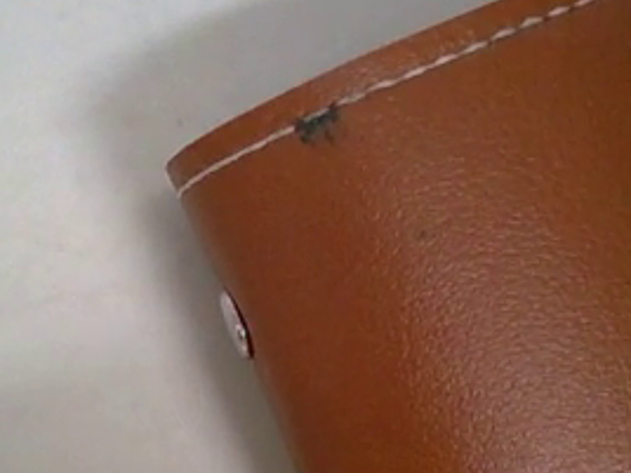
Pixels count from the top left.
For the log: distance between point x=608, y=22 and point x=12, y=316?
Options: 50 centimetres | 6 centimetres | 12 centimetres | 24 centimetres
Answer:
6 centimetres
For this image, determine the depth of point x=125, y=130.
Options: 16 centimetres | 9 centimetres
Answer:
9 centimetres
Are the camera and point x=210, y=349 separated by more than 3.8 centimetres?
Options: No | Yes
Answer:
Yes
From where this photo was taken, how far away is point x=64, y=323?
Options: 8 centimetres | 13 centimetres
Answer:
8 centimetres
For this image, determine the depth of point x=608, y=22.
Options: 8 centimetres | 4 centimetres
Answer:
8 centimetres
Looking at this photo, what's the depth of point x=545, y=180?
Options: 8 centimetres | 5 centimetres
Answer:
8 centimetres
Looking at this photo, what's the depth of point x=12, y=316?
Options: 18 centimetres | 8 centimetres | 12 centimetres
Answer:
8 centimetres
